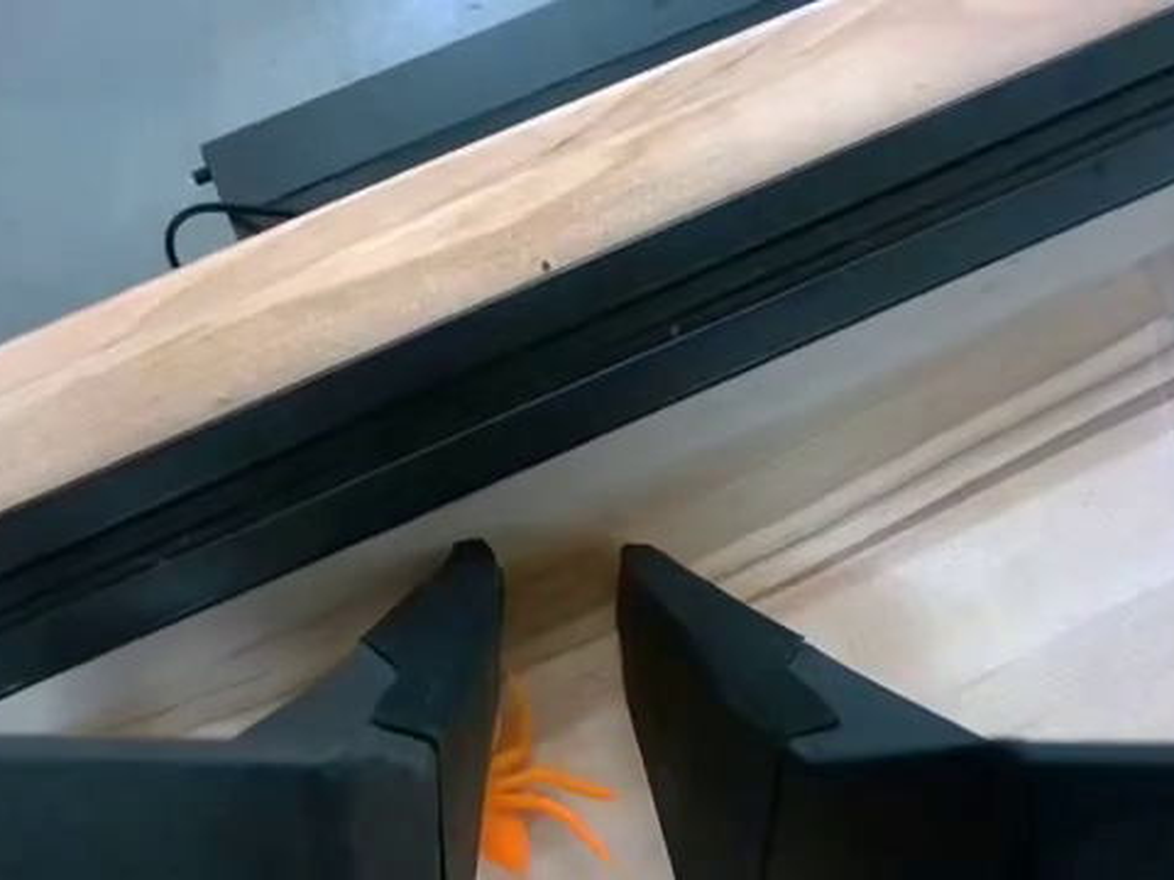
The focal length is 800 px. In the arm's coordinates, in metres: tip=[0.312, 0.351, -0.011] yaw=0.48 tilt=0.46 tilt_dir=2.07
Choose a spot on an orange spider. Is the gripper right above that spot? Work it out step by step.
Orange spider: pixel (517, 778)
Spot straight below the gripper: (570, 584)
Gap right in the image ≈ -0.007 m
Gap up in the image ≈ -0.024 m
Image right, in the arm's axes = (cos(yaw), sin(yaw)) = (cos(0.48), sin(0.48)) = (0.887, 0.462)
Image up, in the arm's axes = (-sin(yaw), cos(yaw)) = (-0.462, 0.887)
Move = gap right × image right + gap up × image up = -0.007 × (0.887, 0.462) + (-0.024) × (-0.462, 0.887) = (0.005, -0.025) m
New position = tip + move = (0.312, 0.351) + (0.005, -0.025) = (0.317, 0.326) m
Distance to move = √(0.005² + (-0.025)²) = 0.025 m
Lined up (within 0.02 m)? 0.025 ≥ 0.02, so no
